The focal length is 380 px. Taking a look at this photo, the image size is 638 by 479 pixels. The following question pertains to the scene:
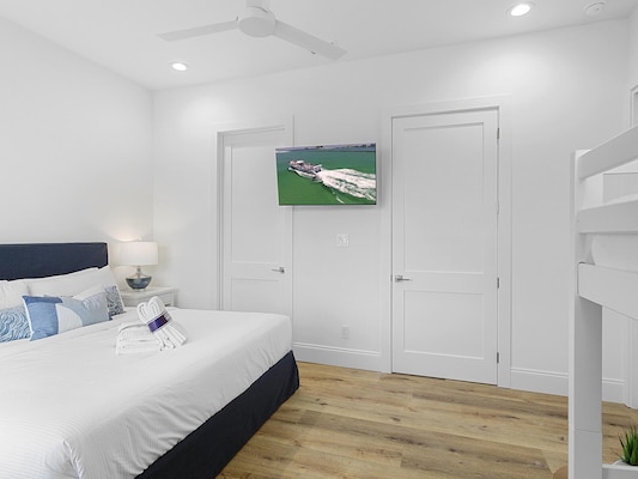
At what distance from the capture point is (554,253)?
2.94 m

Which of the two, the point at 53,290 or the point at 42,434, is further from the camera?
the point at 53,290

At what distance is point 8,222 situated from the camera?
2.85 metres

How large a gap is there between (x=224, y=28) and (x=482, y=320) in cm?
285

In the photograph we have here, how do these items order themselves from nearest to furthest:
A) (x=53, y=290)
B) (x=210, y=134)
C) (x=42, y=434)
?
1. (x=42, y=434)
2. (x=53, y=290)
3. (x=210, y=134)

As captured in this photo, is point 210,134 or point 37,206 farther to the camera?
point 210,134

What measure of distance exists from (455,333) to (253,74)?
3.12 metres

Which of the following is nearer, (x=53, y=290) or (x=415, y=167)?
(x=53, y=290)

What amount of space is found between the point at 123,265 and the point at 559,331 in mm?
3875

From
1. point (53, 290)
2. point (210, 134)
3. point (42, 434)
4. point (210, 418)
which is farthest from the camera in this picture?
point (210, 134)

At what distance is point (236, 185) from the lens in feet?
13.0

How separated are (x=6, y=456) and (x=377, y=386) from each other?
2.46m

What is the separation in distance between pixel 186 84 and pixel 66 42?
3.64 ft

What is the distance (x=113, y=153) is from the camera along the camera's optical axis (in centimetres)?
374

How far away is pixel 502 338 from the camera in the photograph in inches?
121

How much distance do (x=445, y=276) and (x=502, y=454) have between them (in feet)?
4.68

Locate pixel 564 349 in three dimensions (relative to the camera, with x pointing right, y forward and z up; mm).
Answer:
(1913, 2921, -853)

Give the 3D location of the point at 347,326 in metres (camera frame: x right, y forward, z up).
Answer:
(0.27, 3.52, -0.81)

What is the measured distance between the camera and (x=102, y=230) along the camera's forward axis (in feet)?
12.0

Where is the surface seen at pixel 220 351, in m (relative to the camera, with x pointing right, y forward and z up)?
(-0.55, 2.10, -0.62)

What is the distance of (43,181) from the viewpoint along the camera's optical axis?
3.11 metres

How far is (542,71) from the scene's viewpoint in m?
2.95

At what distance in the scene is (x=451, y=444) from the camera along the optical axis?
222 cm
